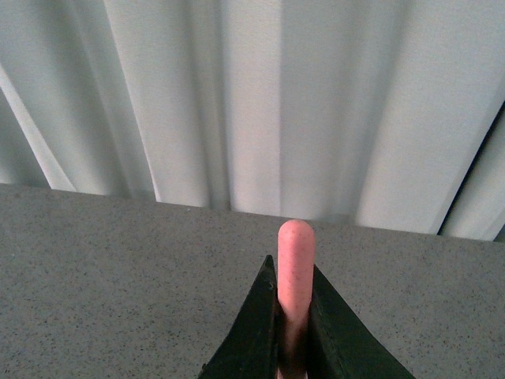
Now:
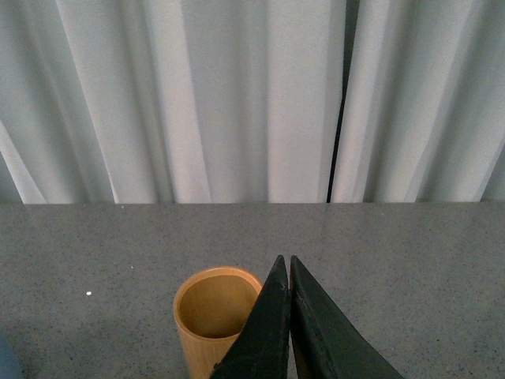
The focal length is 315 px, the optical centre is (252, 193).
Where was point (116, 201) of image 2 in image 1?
[158, 199]
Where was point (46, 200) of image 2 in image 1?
[75, 188]
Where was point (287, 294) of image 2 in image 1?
on the gripper
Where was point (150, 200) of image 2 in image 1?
[199, 204]
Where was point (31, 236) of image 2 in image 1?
[50, 239]
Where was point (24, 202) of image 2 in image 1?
[52, 187]
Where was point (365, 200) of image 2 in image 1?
[498, 237]
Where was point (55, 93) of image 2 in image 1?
[86, 52]
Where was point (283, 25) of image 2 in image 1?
out of view
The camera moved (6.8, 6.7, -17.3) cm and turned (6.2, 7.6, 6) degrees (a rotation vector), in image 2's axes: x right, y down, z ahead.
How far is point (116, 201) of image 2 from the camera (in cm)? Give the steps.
Same point in image 1: (158, 199)
Lens distortion: small
Corrected for the turn = (158, 199) rotated by (-6.2, -7.6, -6) degrees = (112, 247)
Disparity in y = 247 - 201 = 46 px
Pixels from centre = 247 - 193 = 54 px
Depth = (focal length * move down - pixels from centre * move ahead) / disparity = (315 * 6.7 - 54 * (-17.3)) / 46 = (2110.5 - (-934.2)) / 46 = 3044.7 / 46 = 66.2 cm
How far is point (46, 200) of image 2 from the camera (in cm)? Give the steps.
Same point in image 1: (75, 188)
Lens distortion: small
Corrected for the turn = (75, 188) rotated by (-6.2, -7.6, -6) degrees = (16, 246)
Disparity in y = 246 - 200 = 46 px
Pixels from centre = 246 - 193 = 53 px
Depth = (focal length * move down - pixels from centre * move ahead) / disparity = (315 * 6.7 - 53 * (-17.3)) / 46 = (2110.5 - (-916.9)) / 46 = 3027.4 / 46 = 65.8 cm
